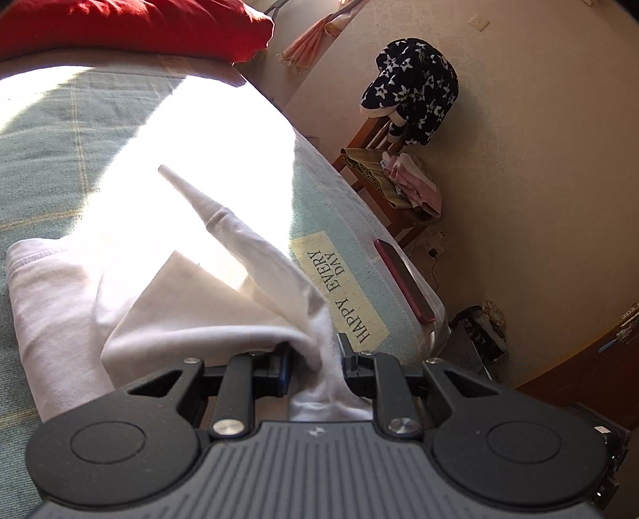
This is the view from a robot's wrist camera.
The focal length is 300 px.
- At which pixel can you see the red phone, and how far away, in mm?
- (x=403, y=279), 459 millimetres
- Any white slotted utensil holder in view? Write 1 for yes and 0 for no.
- 0
